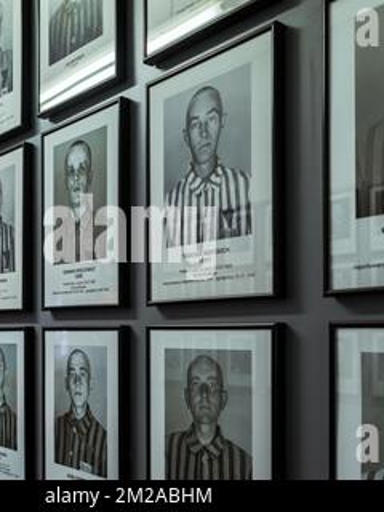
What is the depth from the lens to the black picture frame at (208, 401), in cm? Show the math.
Edge pixels: (215, 325), (215, 479)
Physical size parallel to the image plane: about 28.2 cm
Apparent size = 479 - 325 = 154 px
Focal length: about 760 px
Depth = focal length * physical size / apparent size = 760 * 28.2 / 154 = 139.2 cm
